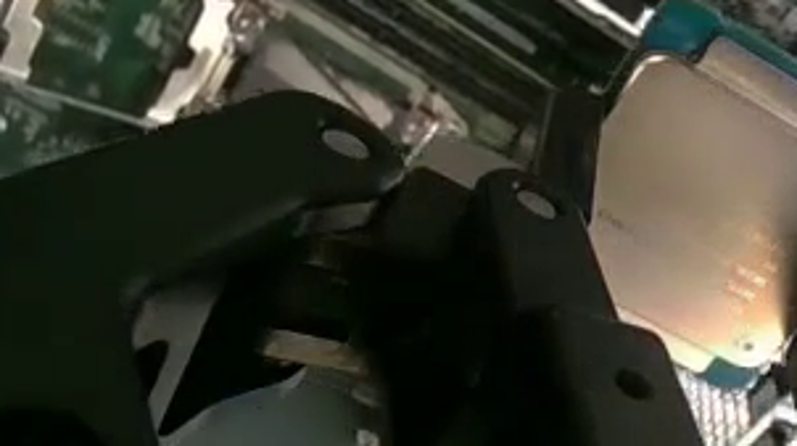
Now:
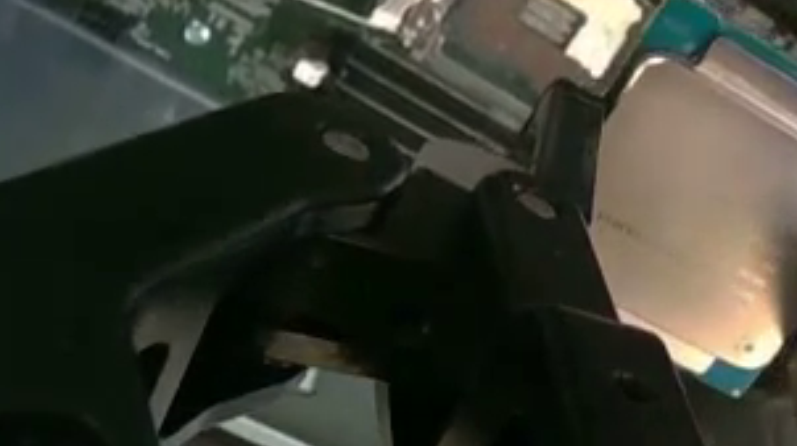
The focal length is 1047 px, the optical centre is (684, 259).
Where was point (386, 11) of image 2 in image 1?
[159, 110]
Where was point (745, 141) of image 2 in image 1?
moved
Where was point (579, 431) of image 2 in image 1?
on the gripper
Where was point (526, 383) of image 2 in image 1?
on the gripper
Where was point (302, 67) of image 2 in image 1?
hidden
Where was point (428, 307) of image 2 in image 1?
on the gripper
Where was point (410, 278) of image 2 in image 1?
on the gripper
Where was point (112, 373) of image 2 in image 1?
on the gripper
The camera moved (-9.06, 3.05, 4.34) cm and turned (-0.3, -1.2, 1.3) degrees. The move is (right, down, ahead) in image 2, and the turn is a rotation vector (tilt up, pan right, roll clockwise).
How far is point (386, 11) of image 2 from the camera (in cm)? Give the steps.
Match in image 1: (159, 110)
Lens distortion: small
With the camera's turn undone = (159, 110) rotated by (0.3, 1.2, -1.3) degrees = (183, 118)
Parallax in x = 183 − 386 = -203 px
Pixels from centre = 183 − 684 = -501 px
Depth = (focal length × move right − pixels from centre × move ahead) ÷ parallax = (1047 × (-9.06) − (-501) × 4.34) ÷ (-203) = (-9485.82 − (-2174.34)) ÷ (-203) = -7311.48 ÷ (-203) = 36.0 cm
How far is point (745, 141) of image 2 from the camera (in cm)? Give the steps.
Match in image 1: it moved, so can't triangulate
Depth by eye ≈ 13.9 cm
